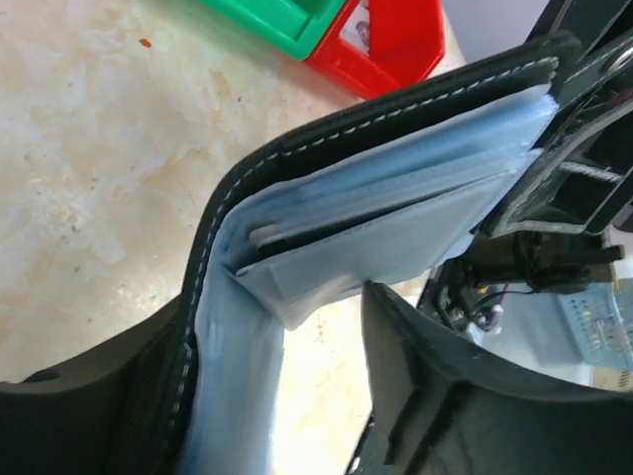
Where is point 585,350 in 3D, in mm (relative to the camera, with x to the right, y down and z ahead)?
(500, 211, 843)

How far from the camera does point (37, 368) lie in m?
0.19

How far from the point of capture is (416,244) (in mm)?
129

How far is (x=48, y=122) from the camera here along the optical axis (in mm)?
203

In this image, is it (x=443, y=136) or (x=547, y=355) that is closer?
(x=443, y=136)

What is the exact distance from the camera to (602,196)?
0.583 ft

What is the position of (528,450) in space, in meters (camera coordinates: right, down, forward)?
(0.027, 0.027, 0.056)

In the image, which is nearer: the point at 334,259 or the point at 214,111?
the point at 334,259

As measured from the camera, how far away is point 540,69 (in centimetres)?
9.6

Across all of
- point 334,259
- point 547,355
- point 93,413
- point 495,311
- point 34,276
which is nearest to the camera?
point 93,413

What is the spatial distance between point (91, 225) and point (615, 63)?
222 millimetres

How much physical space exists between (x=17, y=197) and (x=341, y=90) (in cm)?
28.1

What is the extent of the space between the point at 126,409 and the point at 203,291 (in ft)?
0.11

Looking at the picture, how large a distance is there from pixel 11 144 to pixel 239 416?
0.552 feet

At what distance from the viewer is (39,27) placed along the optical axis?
0.671 feet

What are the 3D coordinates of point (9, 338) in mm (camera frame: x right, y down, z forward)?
(-134, 44, 181)

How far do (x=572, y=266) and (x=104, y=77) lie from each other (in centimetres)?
42.2

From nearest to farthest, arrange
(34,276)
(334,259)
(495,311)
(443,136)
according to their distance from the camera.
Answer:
1. (443,136)
2. (334,259)
3. (34,276)
4. (495,311)

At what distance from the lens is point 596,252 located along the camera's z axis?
414mm

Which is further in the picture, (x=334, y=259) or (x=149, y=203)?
(x=149, y=203)

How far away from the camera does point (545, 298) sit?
75.6cm

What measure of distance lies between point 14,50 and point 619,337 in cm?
92.5

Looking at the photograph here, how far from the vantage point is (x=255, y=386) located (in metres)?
0.12
